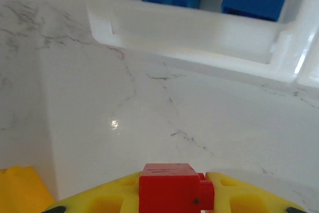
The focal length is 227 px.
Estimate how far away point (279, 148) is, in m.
0.135
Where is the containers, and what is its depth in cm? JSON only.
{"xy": [193, 37], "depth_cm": 12.0}
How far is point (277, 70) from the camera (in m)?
0.114
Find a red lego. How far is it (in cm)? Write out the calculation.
Position in the image: (168, 187)
Opposite edges: (139, 198), (213, 198)
Size in the image = 213 - 139 = 74 px
True size ≈ 2.4 cm
Depth = focal length × true size / size in the image = 227 × 2.4 / 74 = 7.4 cm
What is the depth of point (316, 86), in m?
0.113
